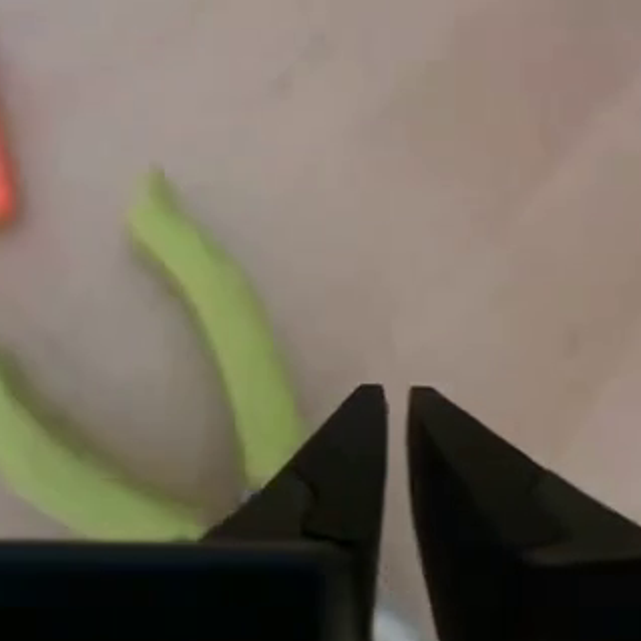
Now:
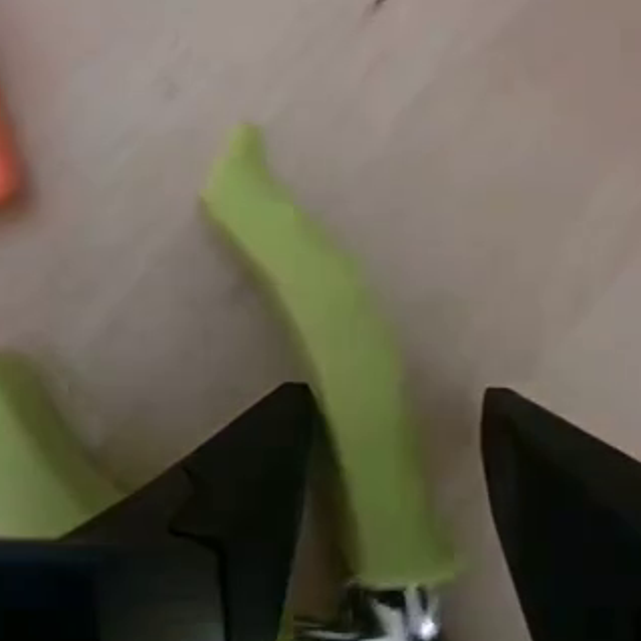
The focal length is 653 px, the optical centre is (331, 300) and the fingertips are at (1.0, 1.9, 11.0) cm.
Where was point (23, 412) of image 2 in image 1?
[12, 388]
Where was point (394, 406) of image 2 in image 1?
[274, 368]
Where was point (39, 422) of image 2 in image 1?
[24, 395]
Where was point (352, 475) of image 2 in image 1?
[243, 413]
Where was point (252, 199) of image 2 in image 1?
[165, 225]
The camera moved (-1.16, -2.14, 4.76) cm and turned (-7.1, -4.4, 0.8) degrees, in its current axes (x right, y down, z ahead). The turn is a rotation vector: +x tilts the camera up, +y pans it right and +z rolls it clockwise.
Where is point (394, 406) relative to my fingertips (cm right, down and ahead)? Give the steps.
In image 1: (274, 368)
Lens distortion: small
Without the rotation = (274, 368) rotated by (7.1, 4.4, -0.8) degrees = (325, 287)
Shift in y = 287 − 406 = -119 px
Pixels from centre = 287 − 300 = -13 px
Depth = (focal length × move down − pixels from centre × move ahead) ÷ shift = (653 × (-2.14) − (-13) × 4.76) ÷ (-119) = (-1397.42 − (-61.88)) ÷ (-119) = -1335.54 ÷ (-119) = 11.2 cm
Right of the camera = (x − centre x) × depth ÷ focal length = (394 − 331) × 11.2 ÷ 653 = 1.1 cm
Down from the camera = (y − centre y) × depth ÷ focal length = (406 − 300) × 11.2 ÷ 653 = 1.8 cm
Offset = (right, down, depth) − fingertips = (1.1, 1.8, 11.2) − (1.0, 1.9, 11.0) = (0.1, -0.1, 0.2) cm
Between the fingers? yes
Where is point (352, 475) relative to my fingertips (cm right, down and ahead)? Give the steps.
In image 1: (243, 413)
Lens distortion: small
Without the rotation = (243, 413) rotated by (7.1, 4.4, -0.8) degrees = (296, 331)
Shift in y = 331 − 475 = -144 px
Pixels from centre = 331 − 300 = 31 px
Depth = (focal length × move down − pixels from centre × move ahead) ÷ shift = (653 × (-2.14) − 31 × 4.76) ÷ (-144) = (-1397.42 − 147.56) ÷ (-144) = -1544.98 ÷ (-144) = 10.7 cm
Right of the camera = (x − centre x) × depth ÷ focal length = (352 − 331) × 10.7 ÷ 653 = 0.3 cm
Down from the camera = (y − centre y) × depth ÷ focal length = (475 − 300) × 10.7 ÷ 653 = 2.9 cm
Offset = (right, down, depth) − fingertips = (0.3, 2.9, 10.7) − (1.0, 1.9, 11.0) = (-0.7, 1.0, -0.3) cm
Between the fingers? yes
